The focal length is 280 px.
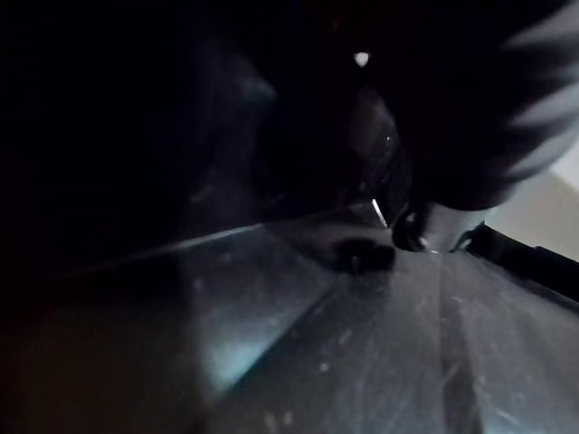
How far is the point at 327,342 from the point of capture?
0.067 metres

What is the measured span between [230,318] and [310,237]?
0.132 feet

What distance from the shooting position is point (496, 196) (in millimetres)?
64

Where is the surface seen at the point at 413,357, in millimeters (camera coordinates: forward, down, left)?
(72, 32, -30)

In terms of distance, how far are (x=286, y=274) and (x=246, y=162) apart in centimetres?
3.3

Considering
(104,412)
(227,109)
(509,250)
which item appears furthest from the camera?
(509,250)

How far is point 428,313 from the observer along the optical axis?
86mm

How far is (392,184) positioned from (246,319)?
0.077m

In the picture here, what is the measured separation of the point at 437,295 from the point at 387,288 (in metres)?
0.020

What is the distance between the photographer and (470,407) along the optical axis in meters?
0.067

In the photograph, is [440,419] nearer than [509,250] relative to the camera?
Yes

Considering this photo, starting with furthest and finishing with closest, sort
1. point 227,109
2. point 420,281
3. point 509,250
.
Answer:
point 509,250
point 420,281
point 227,109

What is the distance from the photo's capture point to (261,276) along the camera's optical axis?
0.248 feet

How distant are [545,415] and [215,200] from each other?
10.3 centimetres

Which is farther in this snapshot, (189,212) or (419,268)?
(419,268)

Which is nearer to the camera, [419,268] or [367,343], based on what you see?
[367,343]

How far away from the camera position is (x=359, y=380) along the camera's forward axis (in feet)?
0.202

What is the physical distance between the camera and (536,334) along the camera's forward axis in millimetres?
96

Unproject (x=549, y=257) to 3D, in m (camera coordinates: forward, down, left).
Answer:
(0.129, 0.011, -0.116)

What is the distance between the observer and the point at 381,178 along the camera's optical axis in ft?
0.360

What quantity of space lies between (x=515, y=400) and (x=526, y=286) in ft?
0.241

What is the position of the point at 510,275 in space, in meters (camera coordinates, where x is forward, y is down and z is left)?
(0.128, 0.019, -0.097)

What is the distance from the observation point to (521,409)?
0.071 metres
